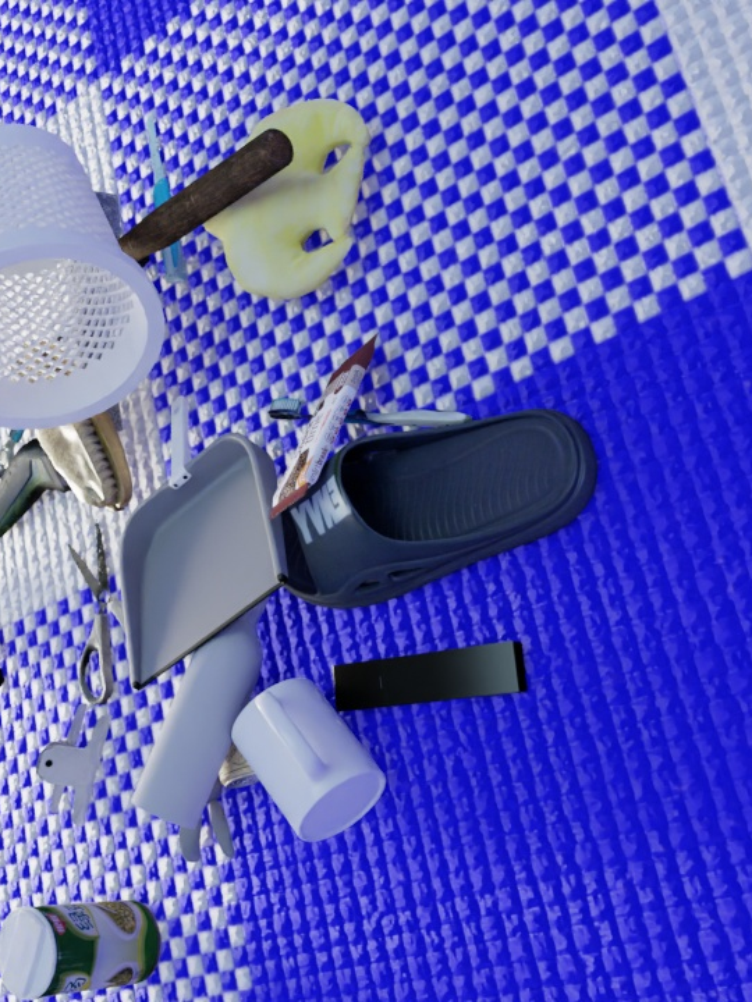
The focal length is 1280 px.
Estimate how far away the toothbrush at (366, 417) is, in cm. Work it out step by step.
Edge pixels: (268, 408), (469, 421)
Physical size parallel to the image plane ≈ 15.3 cm
Size in the image = √((469 - 268)² + (421 - 408)²) = 201 px
Distance = focal length × physical size / size in the image = 1280 × 15.3 / 201 = 97.4 cm
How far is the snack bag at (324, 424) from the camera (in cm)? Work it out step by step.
Edge pixels: (370, 338), (282, 512)
Physical size parallel to the image plane ≈ 14.4 cm
Size in the image = √((370 - 282)² + (512 - 338)²) = 195 px
Distance = focal length × physical size / size in the image = 1280 × 14.4 / 195 = 94.5 cm
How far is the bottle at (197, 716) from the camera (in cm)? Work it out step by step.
Edge pixels: (259, 605), (169, 823)
Physical size parallel to the image plane ≈ 17.6 cm
Size in the image = √((259 - 169)² + (823 - 605)²) = 236 px
Distance = focal length × physical size / size in the image = 1280 × 17.6 / 236 = 95.5 cm
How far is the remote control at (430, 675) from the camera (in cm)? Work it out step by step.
Edge pixels: (333, 686), (524, 666)
Physical size parallel to the image plane ≈ 13.5 cm
Size in the image = √((524 - 333)² + (686 - 666)²) = 192 px
Distance = focal length × physical size / size in the image = 1280 × 13.5 / 192 = 90.0 cm
